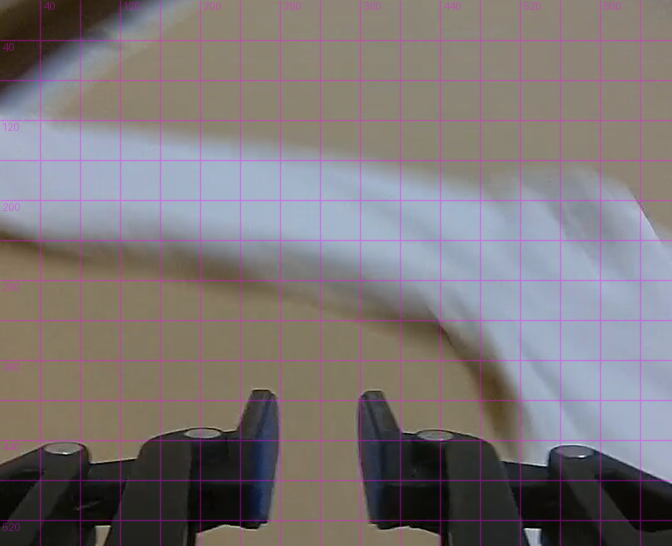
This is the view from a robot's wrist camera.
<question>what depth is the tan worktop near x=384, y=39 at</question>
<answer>approximately 73cm</answer>
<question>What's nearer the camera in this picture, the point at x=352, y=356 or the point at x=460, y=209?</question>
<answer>the point at x=352, y=356</answer>
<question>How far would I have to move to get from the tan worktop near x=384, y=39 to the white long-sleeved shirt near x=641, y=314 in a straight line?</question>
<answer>approximately 45cm</answer>
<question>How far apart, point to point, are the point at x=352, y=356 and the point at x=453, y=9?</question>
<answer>approximately 68cm</answer>
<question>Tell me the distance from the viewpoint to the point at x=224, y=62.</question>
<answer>approximately 60cm</answer>
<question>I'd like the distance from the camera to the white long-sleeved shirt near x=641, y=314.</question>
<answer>approximately 45cm</answer>
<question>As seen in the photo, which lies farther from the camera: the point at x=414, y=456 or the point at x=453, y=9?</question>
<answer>the point at x=453, y=9</answer>
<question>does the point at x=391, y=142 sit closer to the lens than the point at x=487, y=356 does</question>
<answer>no</answer>
